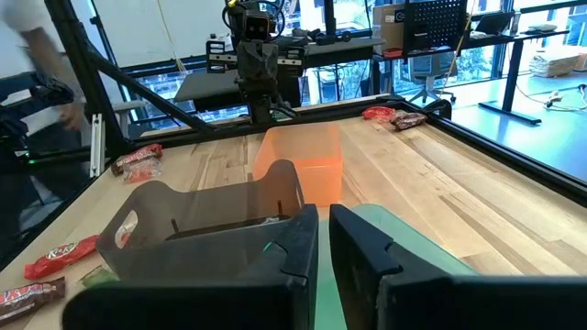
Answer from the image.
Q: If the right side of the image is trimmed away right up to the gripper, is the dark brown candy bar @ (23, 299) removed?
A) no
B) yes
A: A)
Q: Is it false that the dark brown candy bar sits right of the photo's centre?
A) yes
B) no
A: A)
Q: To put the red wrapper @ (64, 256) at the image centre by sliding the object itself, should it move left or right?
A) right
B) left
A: A)
